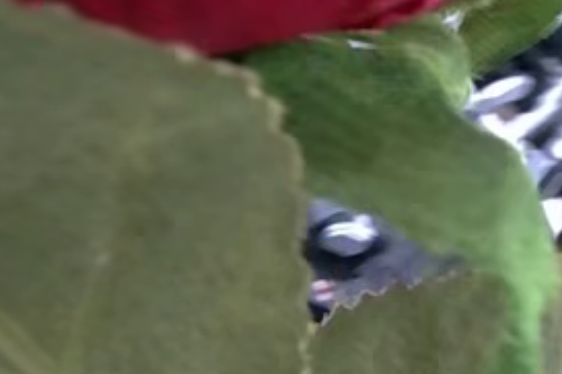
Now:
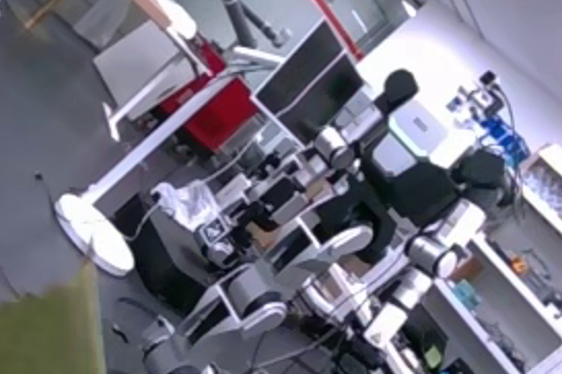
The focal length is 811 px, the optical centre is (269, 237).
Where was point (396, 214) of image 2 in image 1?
[561, 63]
